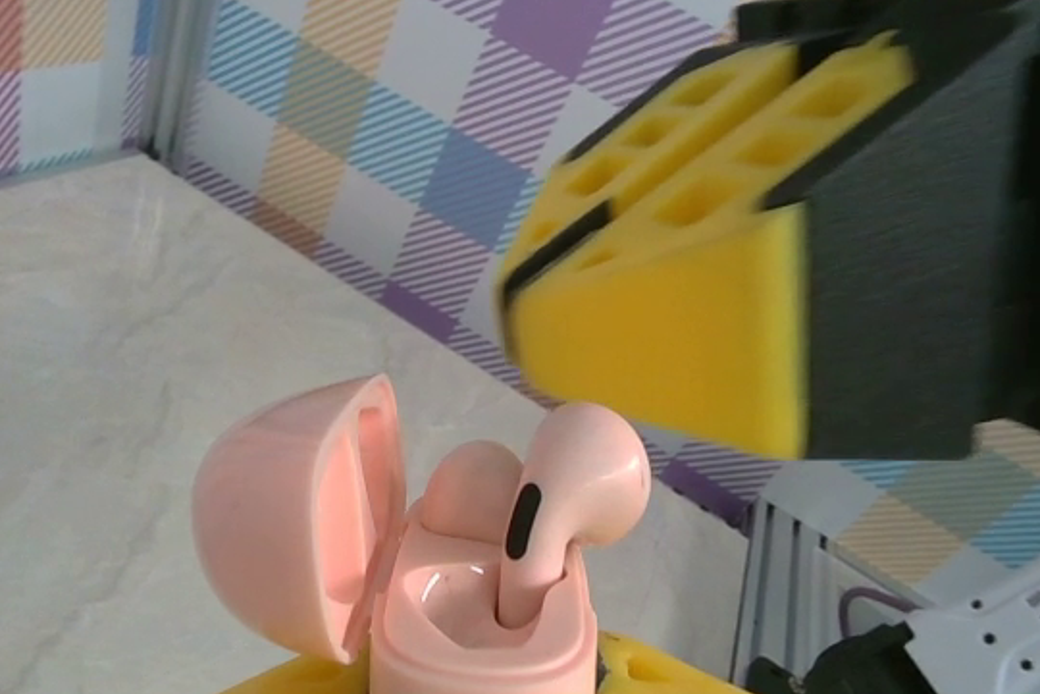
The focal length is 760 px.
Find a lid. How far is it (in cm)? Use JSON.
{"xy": [299, 490], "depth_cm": 6.3}
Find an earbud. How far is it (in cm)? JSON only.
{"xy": [586, 484], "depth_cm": 7.5}
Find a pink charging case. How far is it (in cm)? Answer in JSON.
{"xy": [316, 552], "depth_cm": 6.4}
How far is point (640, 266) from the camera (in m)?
0.093
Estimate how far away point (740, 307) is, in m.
0.090
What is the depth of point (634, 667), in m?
0.080
